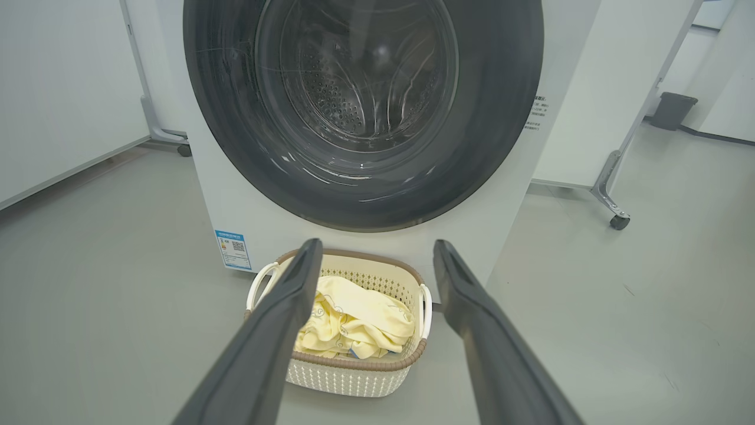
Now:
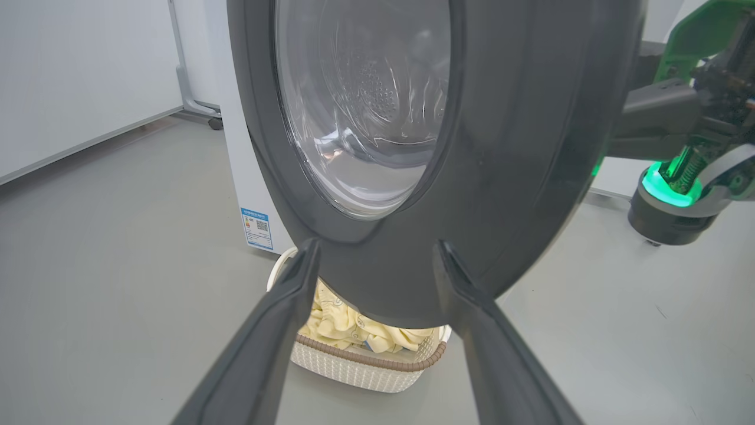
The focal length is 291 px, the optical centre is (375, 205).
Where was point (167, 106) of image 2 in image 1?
[135, 136]
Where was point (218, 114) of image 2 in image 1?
[186, 141]
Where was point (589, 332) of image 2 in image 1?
[564, 316]
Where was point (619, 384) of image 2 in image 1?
[596, 362]
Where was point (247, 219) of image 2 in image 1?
[222, 241]
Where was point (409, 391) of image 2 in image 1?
[397, 392]
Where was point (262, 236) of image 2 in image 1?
[239, 257]
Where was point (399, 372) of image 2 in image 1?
[384, 372]
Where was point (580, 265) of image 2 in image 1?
[550, 255]
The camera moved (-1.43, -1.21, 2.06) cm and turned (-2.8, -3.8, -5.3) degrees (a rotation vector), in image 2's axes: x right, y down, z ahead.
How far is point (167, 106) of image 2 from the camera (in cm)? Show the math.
Same point in image 1: (135, 136)
Lens distortion: small
With the camera's turn undone = (135, 136) rotated by (2.8, 3.8, 5.3) degrees = (170, 104)
Shift in x = 170 − 167 = 3 px, too small to triangulate
Estimated depth ≈ 117.5 cm
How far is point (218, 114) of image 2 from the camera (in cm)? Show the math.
Same point in image 1: (186, 141)
Lens distortion: small
With the camera's turn undone = (186, 141) rotated by (2.8, 3.8, 5.3) degrees = (217, 113)
Shift in x = 217 − 218 = -1 px, too small to triangulate
Estimated depth ≈ 124.4 cm
